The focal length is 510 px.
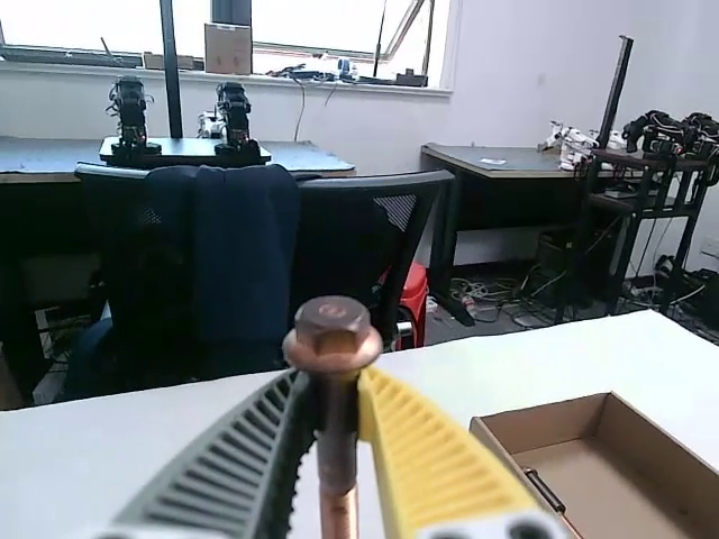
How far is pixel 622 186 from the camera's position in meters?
2.430

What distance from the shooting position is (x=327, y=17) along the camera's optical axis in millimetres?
2435

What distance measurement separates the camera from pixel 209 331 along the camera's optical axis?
2.081 feet

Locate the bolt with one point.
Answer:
[333,336]

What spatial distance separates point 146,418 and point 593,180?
2313 mm

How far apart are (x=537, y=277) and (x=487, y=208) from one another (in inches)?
20.84

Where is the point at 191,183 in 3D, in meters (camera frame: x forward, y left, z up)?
(0.590, 0.197, 0.103)

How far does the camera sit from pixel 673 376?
672mm

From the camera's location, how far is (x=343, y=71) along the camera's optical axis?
248.7cm

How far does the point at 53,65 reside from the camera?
84.39 inches

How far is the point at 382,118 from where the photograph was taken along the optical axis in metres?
2.563

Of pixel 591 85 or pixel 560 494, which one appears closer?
pixel 560 494

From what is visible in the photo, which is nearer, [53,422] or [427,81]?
[53,422]

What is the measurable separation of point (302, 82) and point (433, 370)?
2.080m

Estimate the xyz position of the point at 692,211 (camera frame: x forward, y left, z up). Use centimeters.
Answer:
(231.4, -150.7, 27.7)

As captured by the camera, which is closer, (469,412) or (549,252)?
(469,412)

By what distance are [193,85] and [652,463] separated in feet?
7.360

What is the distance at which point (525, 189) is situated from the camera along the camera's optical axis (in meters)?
2.716
